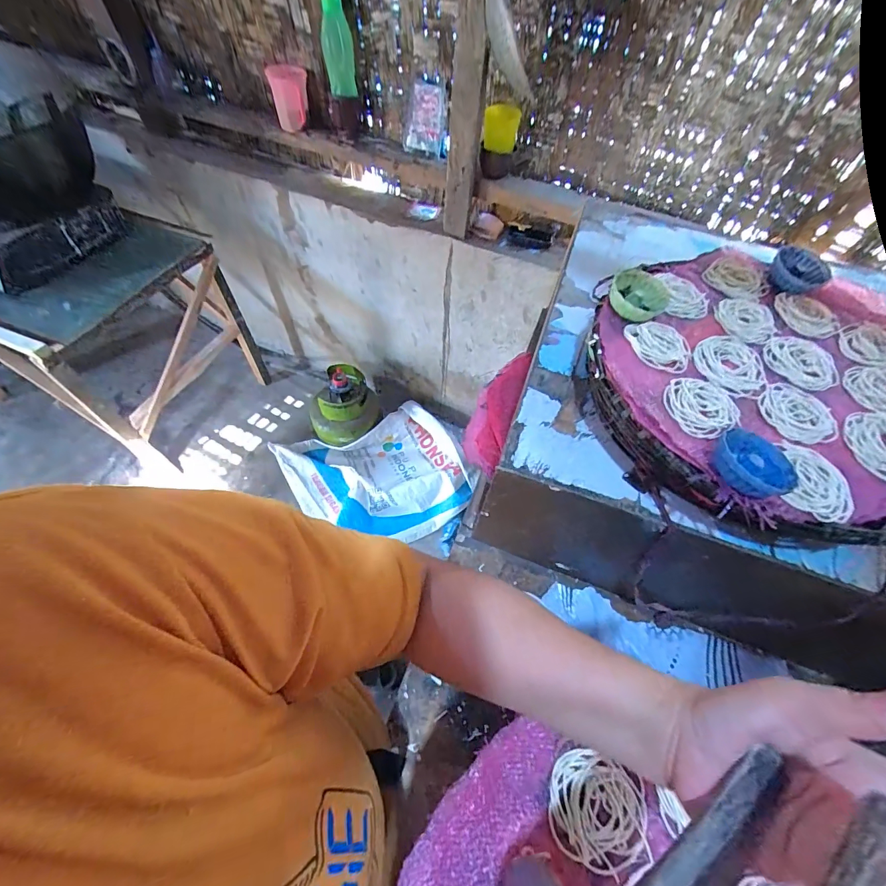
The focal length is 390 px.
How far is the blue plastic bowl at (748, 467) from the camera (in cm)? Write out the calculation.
Opposite edges: (714, 444), (792, 490)
True size ≈ 7.4 cm
Apparent size = sqrt((792 - 714)^2 + (490 - 444)^2) = 91 px
Depth = focal length * true size / apparent size = 390 * 7.4 / 91 = 31.7 cm
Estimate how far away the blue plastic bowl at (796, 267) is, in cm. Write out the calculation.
Opposite edges: (767, 271), (831, 271)
True size ≈ 7.4 cm
Apparent size = 831 - 767 = 64 px
Depth = focal length * true size / apparent size = 390 * 7.4 / 64 = 45.1 cm
